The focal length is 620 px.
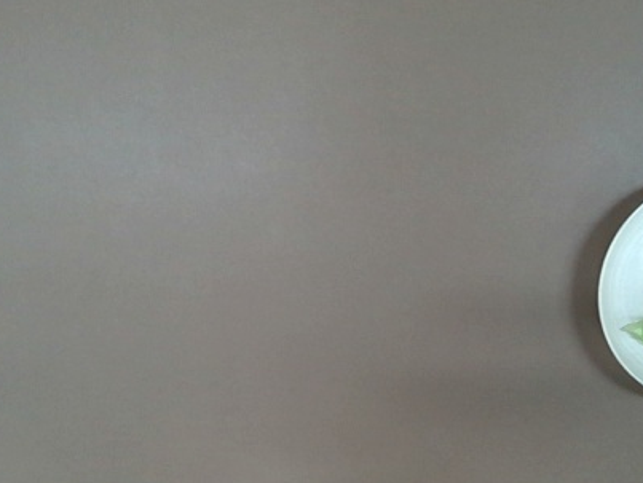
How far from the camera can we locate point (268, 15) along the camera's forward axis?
61.9cm

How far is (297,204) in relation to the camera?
625mm

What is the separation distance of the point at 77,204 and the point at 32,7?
19.4 centimetres

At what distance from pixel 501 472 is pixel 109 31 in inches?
23.54

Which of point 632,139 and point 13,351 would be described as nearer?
point 632,139

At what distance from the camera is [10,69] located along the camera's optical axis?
635 mm

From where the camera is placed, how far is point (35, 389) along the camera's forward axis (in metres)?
0.648

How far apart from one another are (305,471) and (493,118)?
0.408 metres

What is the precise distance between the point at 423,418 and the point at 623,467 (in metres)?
0.218

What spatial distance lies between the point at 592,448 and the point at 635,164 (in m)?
0.293

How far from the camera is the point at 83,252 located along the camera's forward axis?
0.639 meters

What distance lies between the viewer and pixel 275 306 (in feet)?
2.071

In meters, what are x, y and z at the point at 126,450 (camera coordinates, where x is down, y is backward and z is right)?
(0.223, -0.646, -0.208)

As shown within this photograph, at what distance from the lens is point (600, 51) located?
60.4 centimetres

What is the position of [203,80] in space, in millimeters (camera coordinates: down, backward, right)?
(-156, -625, -115)

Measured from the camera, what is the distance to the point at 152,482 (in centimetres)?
64.6

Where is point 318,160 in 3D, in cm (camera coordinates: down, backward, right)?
(-7.9, -62.2, -0.3)

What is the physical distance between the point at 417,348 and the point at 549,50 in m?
0.318

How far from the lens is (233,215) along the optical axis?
0.629m
